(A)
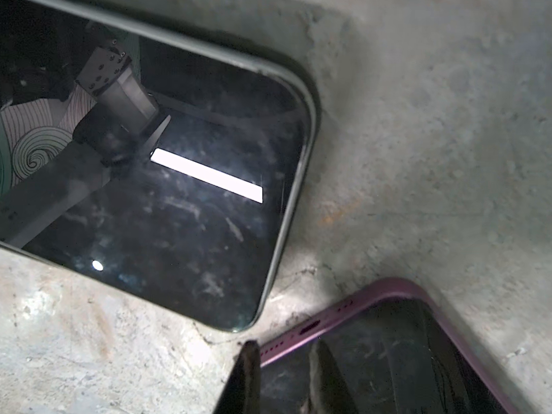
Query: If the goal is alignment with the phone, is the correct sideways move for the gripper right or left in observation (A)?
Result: left
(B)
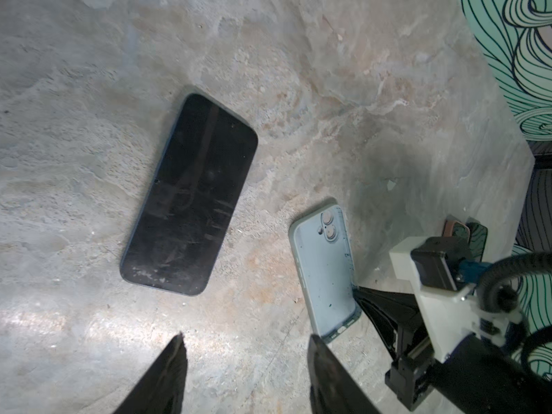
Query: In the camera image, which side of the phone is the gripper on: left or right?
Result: right
